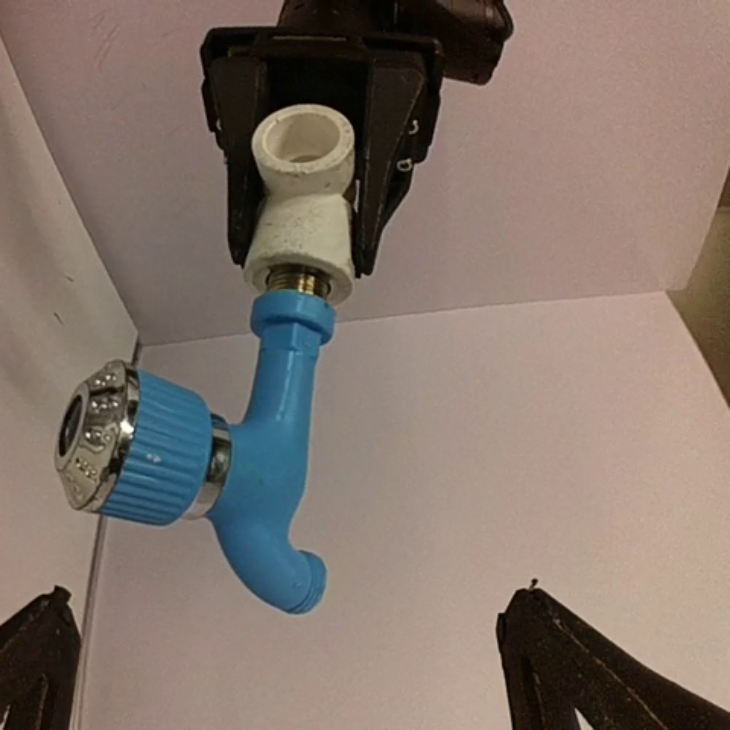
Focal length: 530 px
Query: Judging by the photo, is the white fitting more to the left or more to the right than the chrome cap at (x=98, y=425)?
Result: Right
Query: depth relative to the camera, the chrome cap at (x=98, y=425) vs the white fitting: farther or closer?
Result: Closer
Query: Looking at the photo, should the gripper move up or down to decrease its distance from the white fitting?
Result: Up
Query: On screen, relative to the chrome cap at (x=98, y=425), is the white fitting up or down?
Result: Up
